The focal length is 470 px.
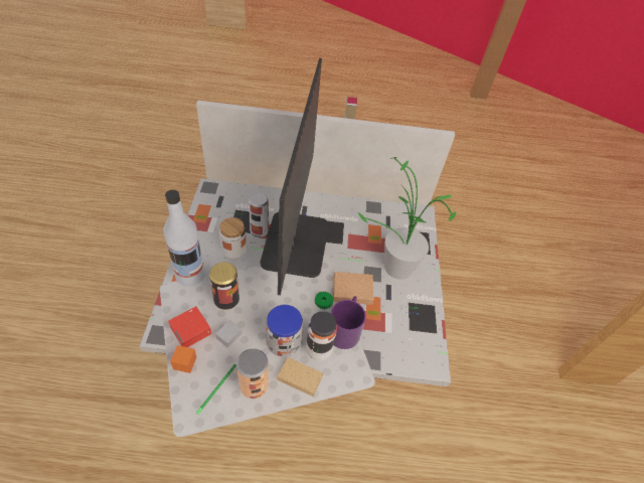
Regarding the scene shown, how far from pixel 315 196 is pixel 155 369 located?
1.12 meters

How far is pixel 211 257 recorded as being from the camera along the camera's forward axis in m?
1.30

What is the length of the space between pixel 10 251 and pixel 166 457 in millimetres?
1351

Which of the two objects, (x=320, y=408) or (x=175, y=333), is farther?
(x=320, y=408)

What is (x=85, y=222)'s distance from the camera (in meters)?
2.50

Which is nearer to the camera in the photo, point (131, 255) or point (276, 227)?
point (276, 227)

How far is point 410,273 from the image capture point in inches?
50.57

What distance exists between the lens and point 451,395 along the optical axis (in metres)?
2.06

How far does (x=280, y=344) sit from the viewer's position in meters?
1.08

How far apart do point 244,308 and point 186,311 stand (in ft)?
0.47

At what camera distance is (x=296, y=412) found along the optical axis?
196.1 cm

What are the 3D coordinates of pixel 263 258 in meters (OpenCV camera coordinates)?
(-0.163, 0.046, 1.302)

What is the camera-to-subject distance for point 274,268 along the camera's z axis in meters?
1.28

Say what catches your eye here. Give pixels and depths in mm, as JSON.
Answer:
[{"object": "box", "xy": [189, 327], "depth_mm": 1121}, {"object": "mug", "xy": [348, 319], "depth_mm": 1200}, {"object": "jar", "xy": [232, 237], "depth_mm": 1238}, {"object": "can", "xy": [253, 372], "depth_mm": 972}]

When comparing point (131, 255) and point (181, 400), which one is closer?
point (181, 400)

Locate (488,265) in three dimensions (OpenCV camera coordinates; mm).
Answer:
(904, 128, 2553)

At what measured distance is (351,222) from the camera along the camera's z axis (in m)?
1.43

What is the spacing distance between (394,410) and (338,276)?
99.9 centimetres
